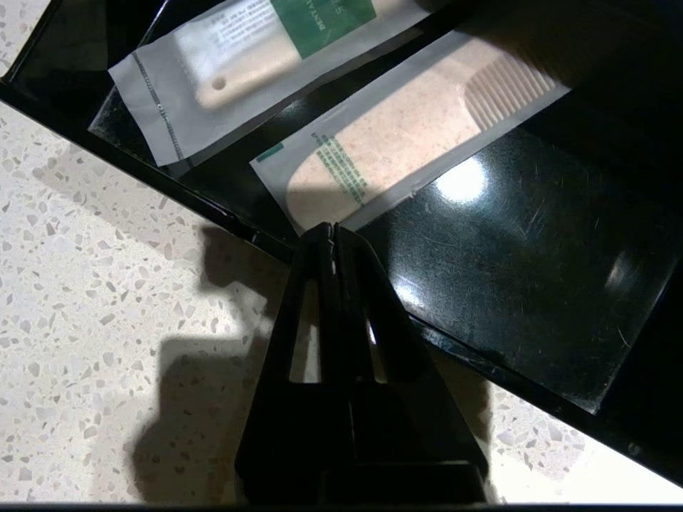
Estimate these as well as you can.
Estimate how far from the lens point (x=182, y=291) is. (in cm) Depth: 16.3 cm.
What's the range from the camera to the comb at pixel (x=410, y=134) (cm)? Roughly 14.5 cm from the viewpoint.
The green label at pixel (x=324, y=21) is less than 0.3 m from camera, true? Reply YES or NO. YES
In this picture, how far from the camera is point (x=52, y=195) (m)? Depth: 0.166 m.
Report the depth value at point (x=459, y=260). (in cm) Roughly 16.4 cm from the viewpoint.
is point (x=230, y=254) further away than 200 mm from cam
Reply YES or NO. NO
